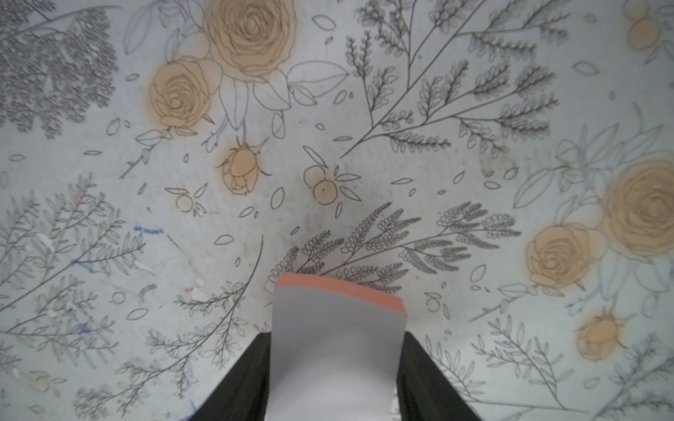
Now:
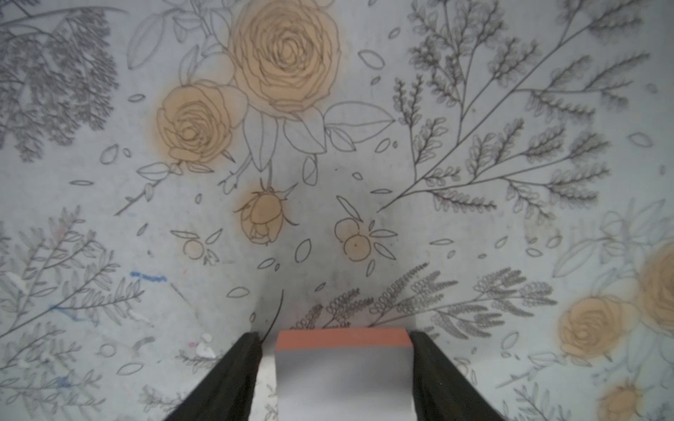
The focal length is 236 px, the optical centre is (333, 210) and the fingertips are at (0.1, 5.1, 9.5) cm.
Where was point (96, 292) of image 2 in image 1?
[107, 246]
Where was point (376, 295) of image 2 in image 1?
[345, 236]
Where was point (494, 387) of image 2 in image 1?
[468, 320]
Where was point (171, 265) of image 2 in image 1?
[167, 218]
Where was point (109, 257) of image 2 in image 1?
[116, 215]
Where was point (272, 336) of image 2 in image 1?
[256, 279]
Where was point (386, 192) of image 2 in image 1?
[347, 139]
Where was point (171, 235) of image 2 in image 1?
[165, 192]
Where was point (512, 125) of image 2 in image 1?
[457, 66]
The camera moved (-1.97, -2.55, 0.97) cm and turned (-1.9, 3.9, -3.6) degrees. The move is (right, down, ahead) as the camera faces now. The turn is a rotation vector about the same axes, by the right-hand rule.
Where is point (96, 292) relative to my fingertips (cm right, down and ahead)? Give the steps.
Match in image 1: (107, 246)
Lens distortion: small
Without the rotation = (107, 246) rotated by (1.9, -3.9, 3.6) degrees = (73, 225)
Shift in y = 225 − 292 = -67 px
Pixels from centre = 225 − 210 = 15 px
Depth = (focal length × move down − pixels from centre × move ahead) ÷ shift = (236 × (-2.55) − 15 × 0.97) ÷ (-67) = (-601.8 − 14.55) ÷ (-67) = -616.35 ÷ (-67) = 9.2 cm
Right of the camera ≈ -9.3 cm
Down from the camera ≈ 3.0 cm
Offset = (right, down, depth) − fingertips = (-9.3, 3.0, 9.2) − (0.1, 5.1, 9.5) = (-9.4, -2.1, -0.3) cm
Would closing now pinch that exact spot? no
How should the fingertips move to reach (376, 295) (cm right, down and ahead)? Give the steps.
Match in image 1: (345, 236)
Lens distortion: small
Without the rotation = (345, 236) rotated by (1.9, -3.9, 3.6) degrees = (328, 228)
Shift in y = 228 − 295 = -67 px
Pixels from centre = 228 − 210 = 18 px
Depth = (focal length × move down − pixels from centre × move ahead) ÷ shift = (236 × (-2.55) − 18 × 0.97) ÷ (-67) = (-601.8 − 17.46) ÷ (-67) = -619.26 ÷ (-67) = 9.2 cm
Right of the camera ≈ 1.7 cm
Down from the camera ≈ 3.1 cm
Offset = (right, down, depth) − fingertips = (1.7, 3.1, 9.2) − (0.1, 5.1, 9.5) = (1.6, -2.0, -0.3) cm
Would closing now pinch that exact spot? no
